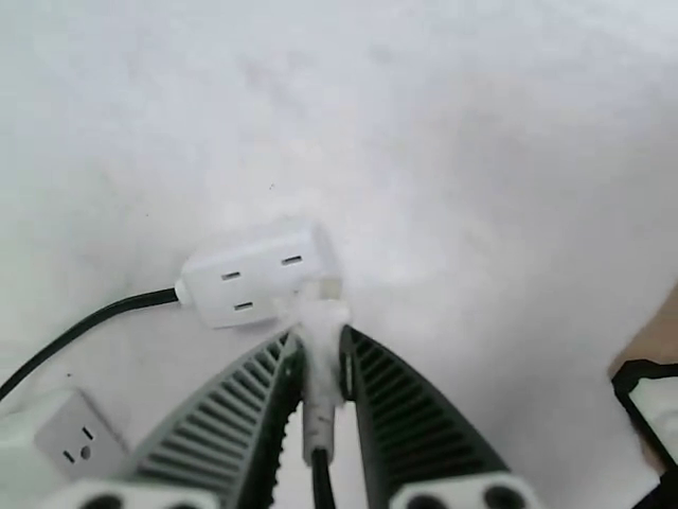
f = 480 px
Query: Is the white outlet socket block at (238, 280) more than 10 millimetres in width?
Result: yes
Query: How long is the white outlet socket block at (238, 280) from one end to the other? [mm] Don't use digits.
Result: fifty-eight millimetres
